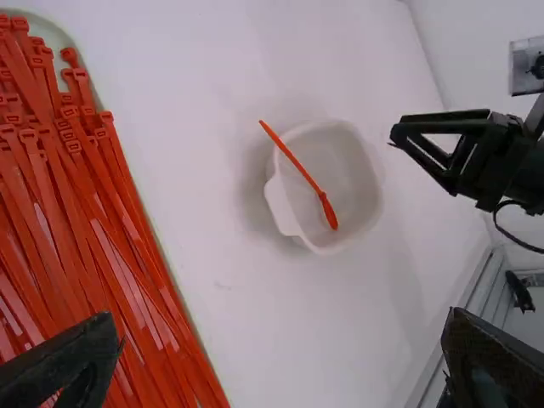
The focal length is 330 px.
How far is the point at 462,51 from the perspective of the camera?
0.815 meters

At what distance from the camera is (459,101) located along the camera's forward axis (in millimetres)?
851

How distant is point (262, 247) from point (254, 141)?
0.120m

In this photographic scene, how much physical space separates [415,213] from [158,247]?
0.487m

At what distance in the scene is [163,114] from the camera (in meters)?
0.304

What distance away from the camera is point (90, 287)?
8.84 inches

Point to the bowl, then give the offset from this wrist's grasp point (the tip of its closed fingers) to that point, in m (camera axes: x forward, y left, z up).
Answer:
(280, 212), offset (0.225, -0.001, 0.030)

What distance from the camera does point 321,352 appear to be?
375 millimetres

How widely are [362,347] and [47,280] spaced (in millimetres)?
359

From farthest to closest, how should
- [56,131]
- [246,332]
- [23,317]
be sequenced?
[246,332], [56,131], [23,317]

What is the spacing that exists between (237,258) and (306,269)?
3.84 inches

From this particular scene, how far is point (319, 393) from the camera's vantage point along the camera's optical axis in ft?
1.176

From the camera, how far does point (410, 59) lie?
30.46 inches

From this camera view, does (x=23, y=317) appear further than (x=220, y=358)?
No

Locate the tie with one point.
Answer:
[304,173]

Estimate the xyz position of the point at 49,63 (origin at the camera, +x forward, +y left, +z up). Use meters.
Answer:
(0.240, 0.168, 0.105)

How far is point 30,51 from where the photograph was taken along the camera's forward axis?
23.2 cm

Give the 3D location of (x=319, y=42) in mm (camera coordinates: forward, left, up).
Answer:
(515, -62, 258)

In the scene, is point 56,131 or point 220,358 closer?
point 56,131
